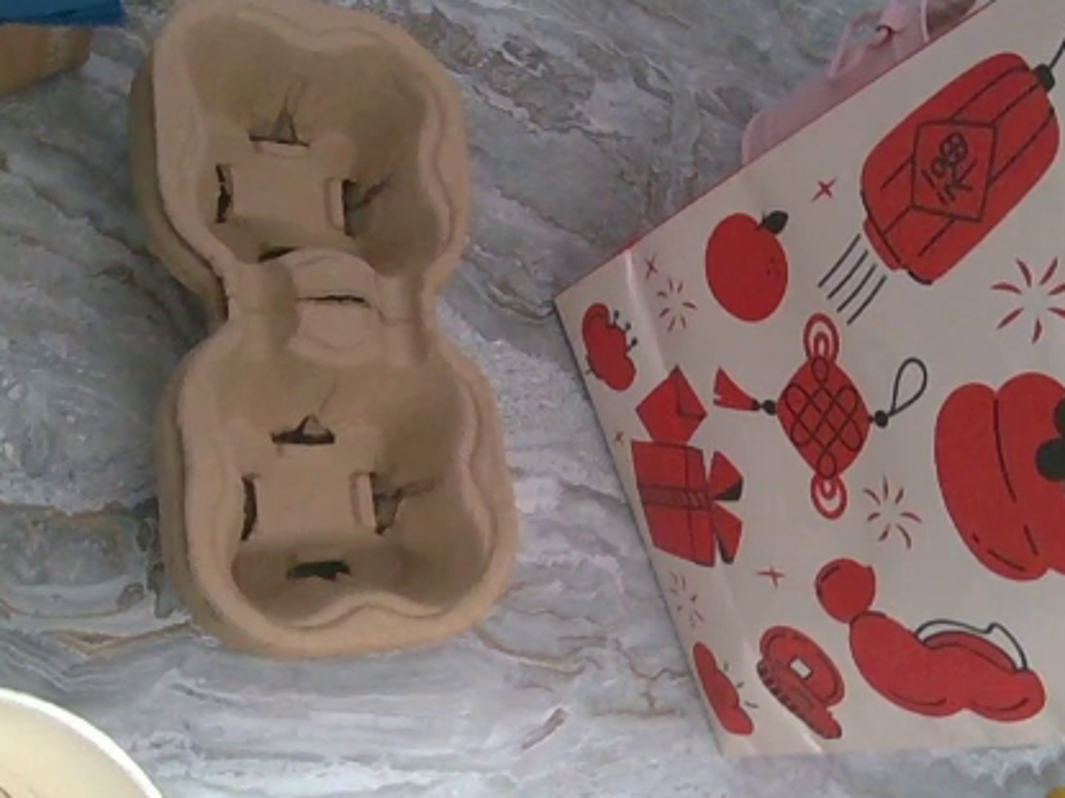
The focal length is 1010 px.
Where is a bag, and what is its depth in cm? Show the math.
Location: (950, 383)
Edge pixels: (928, 47), (954, 744)
Size in pixels = √((954 - 928)² + (744 - 47)²) = 697 px
Real size ≈ 20.9 cm
Distance = focal length × real size / size in pixels = 1010 × 20.9 / 697 = 30.3 cm
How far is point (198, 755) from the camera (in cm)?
31.9
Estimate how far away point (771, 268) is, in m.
0.328
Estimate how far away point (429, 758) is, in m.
0.358
